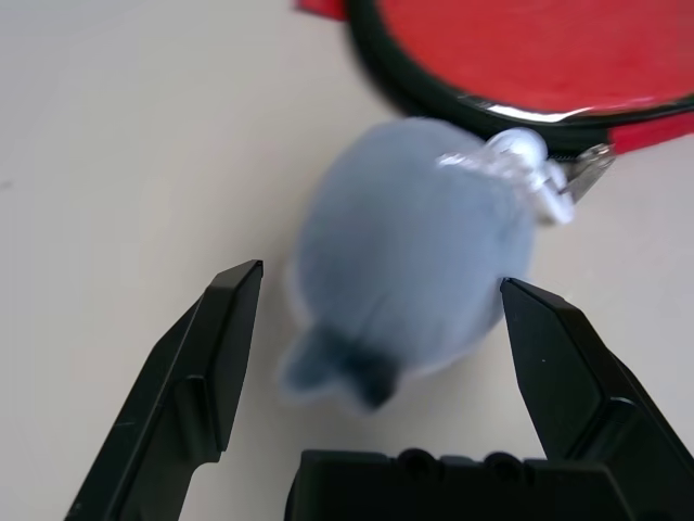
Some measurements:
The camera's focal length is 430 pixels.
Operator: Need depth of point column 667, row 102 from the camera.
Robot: 160mm
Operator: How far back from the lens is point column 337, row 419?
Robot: 165mm
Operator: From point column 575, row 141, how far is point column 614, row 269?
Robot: 52mm
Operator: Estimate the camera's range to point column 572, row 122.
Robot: 167mm
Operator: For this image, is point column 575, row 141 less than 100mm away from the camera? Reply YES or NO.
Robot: NO
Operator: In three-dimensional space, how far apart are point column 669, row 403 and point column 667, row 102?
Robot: 111mm
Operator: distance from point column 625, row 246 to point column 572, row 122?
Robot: 53mm
